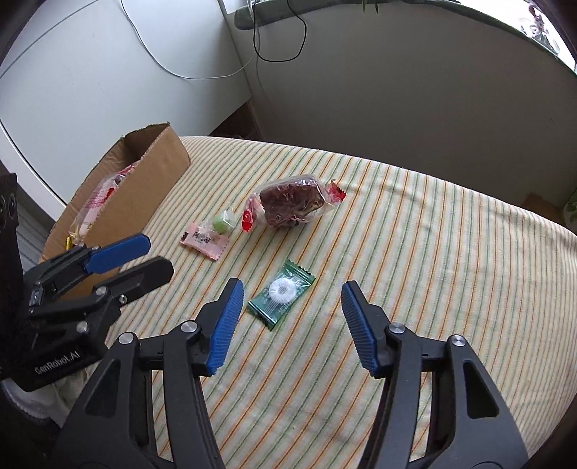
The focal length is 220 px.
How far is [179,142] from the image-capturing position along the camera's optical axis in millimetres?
235

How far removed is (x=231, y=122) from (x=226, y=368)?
0.802 meters

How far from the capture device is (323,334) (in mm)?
128

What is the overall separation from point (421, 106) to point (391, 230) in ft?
1.496

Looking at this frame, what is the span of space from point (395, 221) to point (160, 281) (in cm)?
17.0

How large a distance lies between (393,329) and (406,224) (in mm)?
105

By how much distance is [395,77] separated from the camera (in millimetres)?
387

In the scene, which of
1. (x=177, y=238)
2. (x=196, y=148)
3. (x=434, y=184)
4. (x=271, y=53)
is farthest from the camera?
(x=271, y=53)

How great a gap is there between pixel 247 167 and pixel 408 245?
173 millimetres

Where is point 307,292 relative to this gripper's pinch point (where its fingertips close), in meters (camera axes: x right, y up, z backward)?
(0.011, -0.008, -0.017)

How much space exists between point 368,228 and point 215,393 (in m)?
0.164

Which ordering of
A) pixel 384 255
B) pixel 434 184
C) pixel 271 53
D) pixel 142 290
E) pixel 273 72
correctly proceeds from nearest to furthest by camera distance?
pixel 142 290, pixel 384 255, pixel 434 184, pixel 271 53, pixel 273 72

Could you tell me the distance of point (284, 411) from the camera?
103mm

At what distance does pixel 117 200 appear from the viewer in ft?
0.559

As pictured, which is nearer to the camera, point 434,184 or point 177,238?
point 434,184

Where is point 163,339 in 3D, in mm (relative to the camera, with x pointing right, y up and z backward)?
(-49, -44, -68)

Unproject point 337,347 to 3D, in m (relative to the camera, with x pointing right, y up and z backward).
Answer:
(0.029, -0.074, -0.122)

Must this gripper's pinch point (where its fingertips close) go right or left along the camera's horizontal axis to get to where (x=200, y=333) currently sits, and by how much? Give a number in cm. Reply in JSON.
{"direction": "left", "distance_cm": 3.5}

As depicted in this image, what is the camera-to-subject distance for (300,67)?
1.579ft

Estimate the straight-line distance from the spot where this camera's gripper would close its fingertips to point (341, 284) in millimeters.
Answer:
36

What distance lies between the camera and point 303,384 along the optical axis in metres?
0.112

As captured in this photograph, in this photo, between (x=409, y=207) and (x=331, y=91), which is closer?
(x=409, y=207)

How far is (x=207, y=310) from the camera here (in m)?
0.086

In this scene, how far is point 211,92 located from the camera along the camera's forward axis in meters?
0.514

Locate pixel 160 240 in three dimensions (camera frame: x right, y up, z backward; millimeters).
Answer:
(-134, -14, -202)

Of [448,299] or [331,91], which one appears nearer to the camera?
[448,299]

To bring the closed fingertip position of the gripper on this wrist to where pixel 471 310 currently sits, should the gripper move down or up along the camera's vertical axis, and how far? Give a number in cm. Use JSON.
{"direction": "down", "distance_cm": 2.1}
